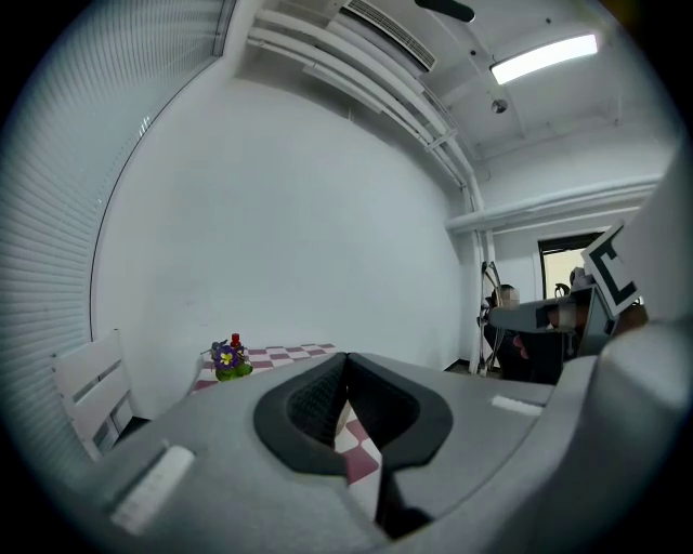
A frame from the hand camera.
The extra depth of pixel (380, 258) over pixel (311, 203) is 27.4 centimetres.
In camera coordinates, pixel (225, 200) has a depth of 66.4 centimetres.
The scene depth at pixel (431, 277) is 159.0 centimetres.
The 3D distance between pixel (479, 268) and pixel (261, 305) comes to 235.7 centimetres.
The range from the camera to pixel (290, 310) is 82.2 centimetres.
Of pixel (261, 305) and pixel (479, 268), the more remote from the camera is pixel (479, 268).
